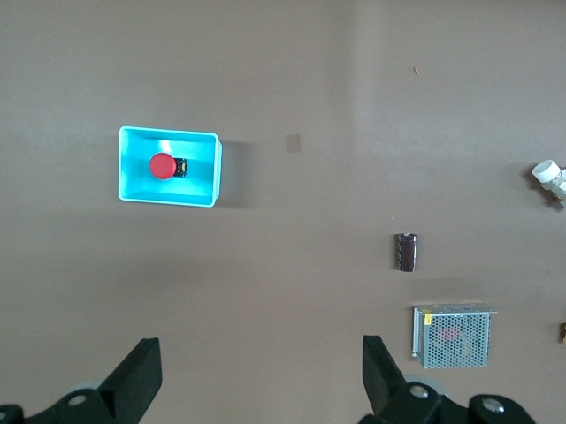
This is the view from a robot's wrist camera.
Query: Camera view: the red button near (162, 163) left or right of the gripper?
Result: Left
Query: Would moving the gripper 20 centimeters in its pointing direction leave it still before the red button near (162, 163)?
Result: Yes
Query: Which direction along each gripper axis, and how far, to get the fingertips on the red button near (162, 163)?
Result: Left: 17.1 centimeters, then up: 10.8 centimeters, then forward: 34.5 centimeters
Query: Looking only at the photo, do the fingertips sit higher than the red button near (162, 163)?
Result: No
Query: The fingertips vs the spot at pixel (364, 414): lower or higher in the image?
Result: Higher
